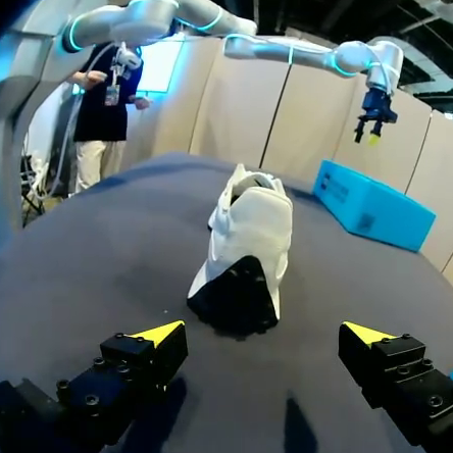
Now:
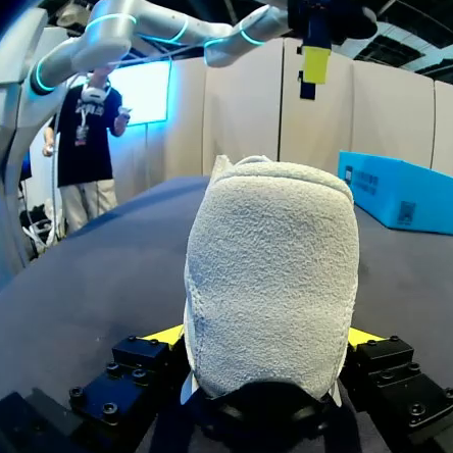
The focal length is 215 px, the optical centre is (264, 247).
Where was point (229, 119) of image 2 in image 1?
[226, 105]
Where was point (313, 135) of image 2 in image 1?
[302, 136]
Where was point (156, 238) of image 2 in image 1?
[165, 205]
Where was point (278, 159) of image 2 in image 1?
[264, 152]
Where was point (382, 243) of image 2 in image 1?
[340, 242]
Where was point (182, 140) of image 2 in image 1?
[177, 115]
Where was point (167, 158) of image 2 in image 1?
[159, 130]
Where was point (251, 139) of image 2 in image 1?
[243, 128]
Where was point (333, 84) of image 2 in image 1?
[332, 93]
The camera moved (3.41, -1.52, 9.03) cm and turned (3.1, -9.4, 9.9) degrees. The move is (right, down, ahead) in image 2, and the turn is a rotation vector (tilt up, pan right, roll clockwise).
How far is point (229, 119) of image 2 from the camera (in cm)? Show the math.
Same point in image 1: (226, 105)
Lens distortion: too large to triangulate
Depth ≈ 157.5 cm
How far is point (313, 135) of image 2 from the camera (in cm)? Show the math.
Same point in image 1: (302, 136)
Lens distortion: too large to triangulate
Depth ≈ 152.5 cm
